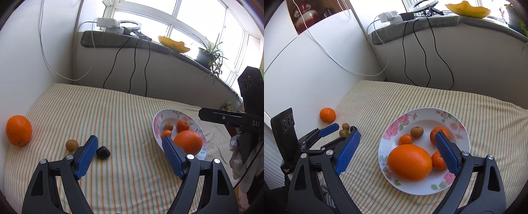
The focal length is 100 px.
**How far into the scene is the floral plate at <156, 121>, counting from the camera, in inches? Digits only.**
9.1

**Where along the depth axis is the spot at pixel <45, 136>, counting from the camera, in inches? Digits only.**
6.0

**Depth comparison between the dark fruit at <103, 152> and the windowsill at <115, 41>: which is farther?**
windowsill

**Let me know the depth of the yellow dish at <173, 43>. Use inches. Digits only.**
14.5

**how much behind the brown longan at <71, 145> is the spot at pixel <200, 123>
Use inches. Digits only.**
6.9

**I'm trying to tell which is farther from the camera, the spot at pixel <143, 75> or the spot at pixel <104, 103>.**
spot at pixel <143, 75>

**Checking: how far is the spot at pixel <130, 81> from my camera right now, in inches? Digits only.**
18.2

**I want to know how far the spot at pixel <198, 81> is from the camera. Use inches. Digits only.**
18.9

